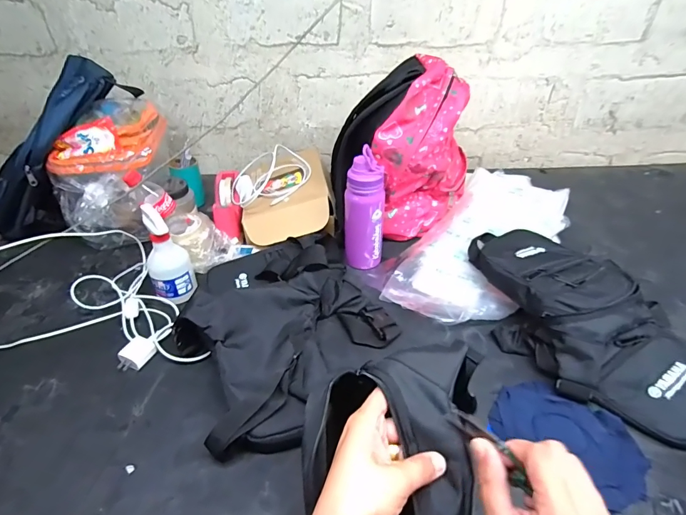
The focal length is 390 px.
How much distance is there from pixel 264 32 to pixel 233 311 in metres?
0.813

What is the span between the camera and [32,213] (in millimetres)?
834

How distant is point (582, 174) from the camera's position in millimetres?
1161

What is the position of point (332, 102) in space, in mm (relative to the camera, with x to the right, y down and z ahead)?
(-33, -454, 1139)

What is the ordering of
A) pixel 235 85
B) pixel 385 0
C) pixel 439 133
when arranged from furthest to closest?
pixel 235 85
pixel 385 0
pixel 439 133

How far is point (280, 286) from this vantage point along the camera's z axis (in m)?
0.646

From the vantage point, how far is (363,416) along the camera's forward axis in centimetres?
30.5

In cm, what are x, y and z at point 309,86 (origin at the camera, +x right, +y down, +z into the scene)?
(-9.8, -49.1, 111.1)

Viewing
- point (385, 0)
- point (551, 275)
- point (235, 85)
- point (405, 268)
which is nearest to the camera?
point (551, 275)

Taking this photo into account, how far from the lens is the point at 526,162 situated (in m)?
1.249

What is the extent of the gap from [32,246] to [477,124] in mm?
1162

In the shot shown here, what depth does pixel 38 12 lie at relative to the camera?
984 mm

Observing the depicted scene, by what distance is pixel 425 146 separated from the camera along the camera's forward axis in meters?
0.734

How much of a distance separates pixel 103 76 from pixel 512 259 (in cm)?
95.7

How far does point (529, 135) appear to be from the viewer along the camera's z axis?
3.940 feet

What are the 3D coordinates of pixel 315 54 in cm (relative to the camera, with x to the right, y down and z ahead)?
(-7.6, -55.4, 105.9)

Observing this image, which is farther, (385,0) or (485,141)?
(485,141)

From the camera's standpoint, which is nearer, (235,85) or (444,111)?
(444,111)

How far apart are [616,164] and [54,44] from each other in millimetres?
1689

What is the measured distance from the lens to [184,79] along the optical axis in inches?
43.17

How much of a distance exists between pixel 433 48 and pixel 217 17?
582 mm

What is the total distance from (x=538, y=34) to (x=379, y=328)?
897mm

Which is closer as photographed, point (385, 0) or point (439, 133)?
point (439, 133)
